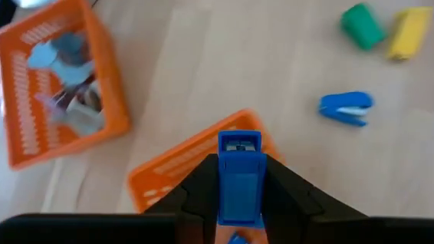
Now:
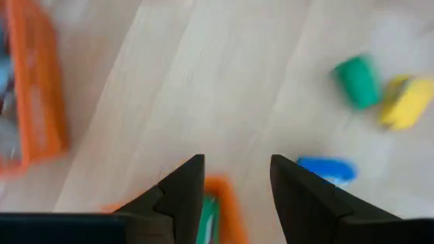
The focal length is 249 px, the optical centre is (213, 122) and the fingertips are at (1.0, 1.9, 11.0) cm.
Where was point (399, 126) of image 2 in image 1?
[404, 56]
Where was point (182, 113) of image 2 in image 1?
[217, 83]
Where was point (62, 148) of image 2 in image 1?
[128, 126]
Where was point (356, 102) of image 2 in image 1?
[363, 42]
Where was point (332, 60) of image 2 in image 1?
[336, 15]
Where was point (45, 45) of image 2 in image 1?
[109, 50]
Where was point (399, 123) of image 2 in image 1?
[405, 51]
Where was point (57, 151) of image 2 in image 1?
[125, 129]
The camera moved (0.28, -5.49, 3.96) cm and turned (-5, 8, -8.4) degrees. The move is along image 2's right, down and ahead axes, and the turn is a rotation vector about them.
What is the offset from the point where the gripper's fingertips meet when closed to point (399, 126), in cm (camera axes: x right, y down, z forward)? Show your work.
Match in image 1: (404, 56)
Lens distortion: small
With the camera's turn undone = (404, 56) rotated by (5, -8, 8.4) degrees = (365, 64)
Disparity in y = 64 - 126 = -62 px
Pixels from centre = 64 - 122 = -58 px
Depth = (focal length * move down - pixels from centre * move ahead) / disparity = (249 * (-5.49) - (-58) * 3.96) / (-62) = (-1367.01 - (-229.68)) / (-62) = -1137.33 / (-62) = 18.3 cm
Right of the camera: about 13.8 cm
Down from the camera: about 0.3 cm
From the fingertips = (right, down, depth) - fingertips = (13.8, 0.3, 18.3) - (1.0, 1.9, 11.0) = (12.8, -1.6, 7.3) cm
Would closing now pinch that exact spot? no
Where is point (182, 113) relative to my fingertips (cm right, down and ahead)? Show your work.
Match in image 1: (217, 83)
Lens distortion: small
With the camera's turn undone = (217, 83) rotated by (5, -8, 8.4) degrees = (189, 59)
Disparity in y = 59 - 113 = -54 px
Pixels from centre = 59 - 122 = -63 px
Depth = (focal length * move down - pixels from centre * move ahead) / disparity = (249 * (-5.49) - (-63) * 3.96) / (-54) = (-1367.01 - (-249.48)) / (-54) = -1117.53 / (-54) = 20.7 cm
Right of the camera = (x - centre x) * depth / focal length = (182 - 213) * 20.7 / 249 = -2.6 cm
Down from the camera = (y - centre y) * depth / focal length = (113 - 122) * 20.7 / 249 = -0.7 cm
From the fingertips = (right, down, depth) - fingertips = (-2.6, -0.7, 20.7) - (1.0, 1.9, 11.0) = (-3.6, -2.6, 9.7) cm
Would closing now pinch that exact spot? no
